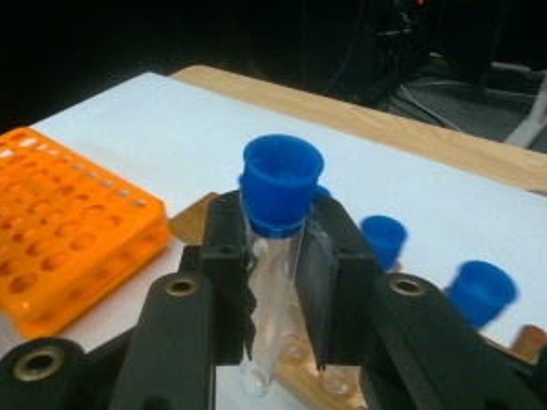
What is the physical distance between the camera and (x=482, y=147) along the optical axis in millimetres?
439

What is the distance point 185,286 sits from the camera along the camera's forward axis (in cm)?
6.8

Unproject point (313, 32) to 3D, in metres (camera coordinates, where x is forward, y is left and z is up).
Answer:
(1.535, -0.149, 0.659)

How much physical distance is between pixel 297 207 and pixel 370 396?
0.04 metres

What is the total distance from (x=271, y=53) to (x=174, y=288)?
1.71m

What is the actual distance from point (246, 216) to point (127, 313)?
9.07 inches

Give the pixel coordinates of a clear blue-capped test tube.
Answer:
(271, 260)

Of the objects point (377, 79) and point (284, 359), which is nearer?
point (284, 359)

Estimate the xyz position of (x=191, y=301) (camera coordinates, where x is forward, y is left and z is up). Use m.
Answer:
(0.063, 0.013, -0.016)

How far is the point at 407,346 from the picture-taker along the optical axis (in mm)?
58

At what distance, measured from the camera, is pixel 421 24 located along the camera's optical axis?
6.137 ft

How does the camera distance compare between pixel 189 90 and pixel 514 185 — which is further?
pixel 189 90

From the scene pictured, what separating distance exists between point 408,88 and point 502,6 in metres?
0.58

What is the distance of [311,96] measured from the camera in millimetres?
560

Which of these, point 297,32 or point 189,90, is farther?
point 297,32

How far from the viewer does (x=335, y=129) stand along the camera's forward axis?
19.23 inches

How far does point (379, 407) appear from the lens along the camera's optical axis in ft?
0.23

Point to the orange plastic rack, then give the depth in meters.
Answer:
(41, 233), 0.268 meters

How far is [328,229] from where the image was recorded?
81mm
